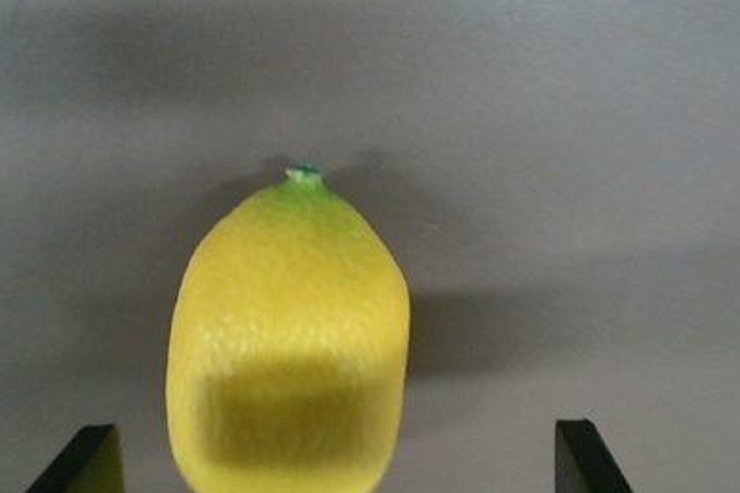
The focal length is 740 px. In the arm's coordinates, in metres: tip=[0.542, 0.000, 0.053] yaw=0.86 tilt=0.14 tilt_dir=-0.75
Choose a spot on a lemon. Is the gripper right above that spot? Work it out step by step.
Lemon: at (286, 354)
Going straight down, the gripper lands at: (340, 433)
Error right in the picture ≈ -0.011 m
Error up in the picture ≈ 0.021 m
Picture right, in the arm's axes = (cos(yaw), sin(yaw)) = (cos(0.86), sin(0.86)) = (0.652, 0.758)
Picture up, in the arm's axes = (-sin(yaw), cos(yaw)) = (-0.758, 0.652)
Move = error right × picture right + error up × picture up = -0.011 × (0.652, 0.758) + 0.021 × (-0.758, 0.652) = (-0.023, 0.005) m
New position = tip + move = (0.542, 0.000) + (-0.023, 0.005) = (0.519, 0.005) m
Distance to move = √((-0.023)² + 0.005²) = 0.024 m
Lined up (within 0.02 m)? 0.024 ≥ 0.02, so no
